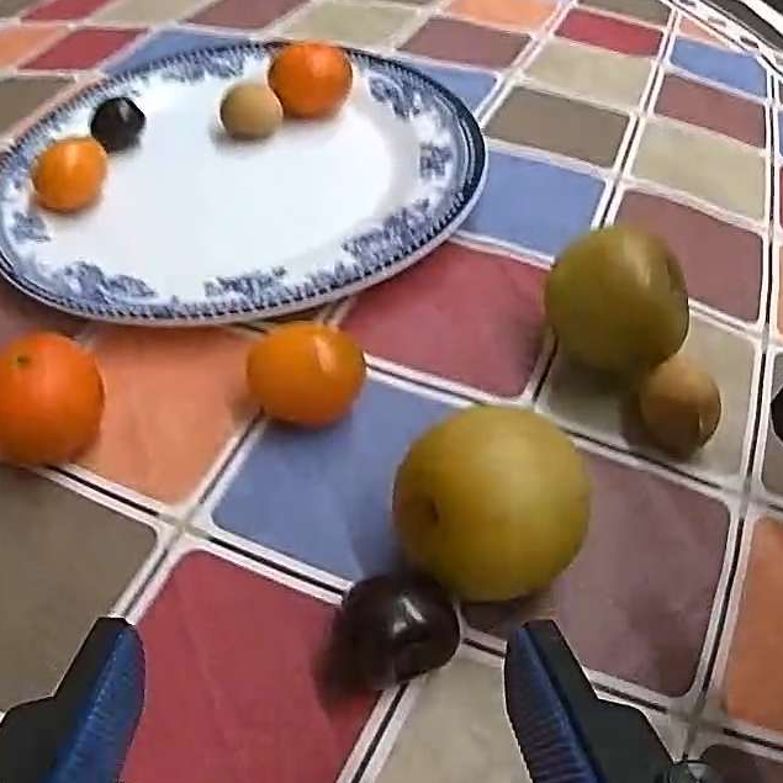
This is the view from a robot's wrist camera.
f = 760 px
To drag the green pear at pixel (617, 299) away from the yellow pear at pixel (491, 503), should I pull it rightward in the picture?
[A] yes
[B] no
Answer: A
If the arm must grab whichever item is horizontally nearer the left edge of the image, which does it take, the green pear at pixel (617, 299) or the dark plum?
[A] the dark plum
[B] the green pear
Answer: A
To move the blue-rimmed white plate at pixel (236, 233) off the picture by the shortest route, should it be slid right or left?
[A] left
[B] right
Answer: A
